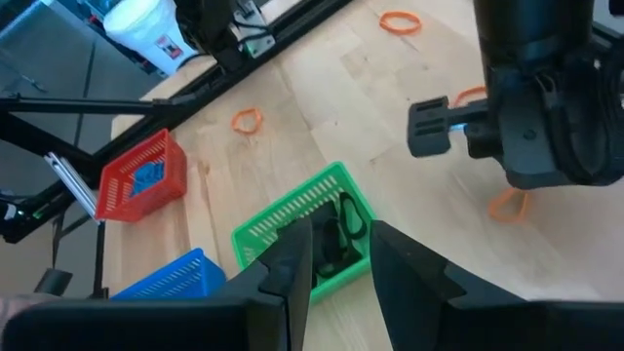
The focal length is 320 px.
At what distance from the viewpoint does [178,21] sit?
19.37 inches

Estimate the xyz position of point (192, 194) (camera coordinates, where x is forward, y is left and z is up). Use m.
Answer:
(0.510, 0.194, -0.027)

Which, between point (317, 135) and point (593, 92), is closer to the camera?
point (593, 92)

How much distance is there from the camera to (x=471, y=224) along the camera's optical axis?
307mm

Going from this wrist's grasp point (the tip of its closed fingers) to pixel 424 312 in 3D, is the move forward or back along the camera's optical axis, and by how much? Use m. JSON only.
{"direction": "back", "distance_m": 0.044}

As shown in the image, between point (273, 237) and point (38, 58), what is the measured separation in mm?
5572

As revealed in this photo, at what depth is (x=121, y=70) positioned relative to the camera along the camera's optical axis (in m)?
2.937

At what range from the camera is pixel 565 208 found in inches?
10.97

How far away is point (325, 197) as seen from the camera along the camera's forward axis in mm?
368

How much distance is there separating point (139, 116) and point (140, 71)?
2469 millimetres

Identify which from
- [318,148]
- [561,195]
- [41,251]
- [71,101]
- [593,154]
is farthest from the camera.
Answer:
[41,251]

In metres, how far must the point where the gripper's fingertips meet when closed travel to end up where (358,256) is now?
0.226

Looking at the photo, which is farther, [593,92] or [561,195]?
[561,195]

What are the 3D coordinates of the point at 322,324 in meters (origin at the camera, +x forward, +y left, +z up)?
(0.327, -0.010, -0.152)

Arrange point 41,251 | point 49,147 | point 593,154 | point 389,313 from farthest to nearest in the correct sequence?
1. point 41,251
2. point 49,147
3. point 593,154
4. point 389,313

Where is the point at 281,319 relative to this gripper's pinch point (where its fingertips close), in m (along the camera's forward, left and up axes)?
(-0.057, 0.016, -0.005)

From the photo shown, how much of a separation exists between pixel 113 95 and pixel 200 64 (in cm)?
262.8

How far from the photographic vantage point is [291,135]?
471 millimetres

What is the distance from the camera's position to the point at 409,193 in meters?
0.350

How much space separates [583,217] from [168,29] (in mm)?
2278

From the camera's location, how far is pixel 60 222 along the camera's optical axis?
226.5 cm

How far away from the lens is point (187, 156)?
22.08 inches

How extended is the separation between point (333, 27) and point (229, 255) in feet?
1.347

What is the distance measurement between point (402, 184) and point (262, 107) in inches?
11.11

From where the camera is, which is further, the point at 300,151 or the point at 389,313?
the point at 300,151

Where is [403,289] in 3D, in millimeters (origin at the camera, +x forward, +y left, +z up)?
(76, -22, -27)

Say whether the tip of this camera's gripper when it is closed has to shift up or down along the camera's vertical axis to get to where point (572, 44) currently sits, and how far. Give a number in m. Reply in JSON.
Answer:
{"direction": "up", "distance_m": 0.095}
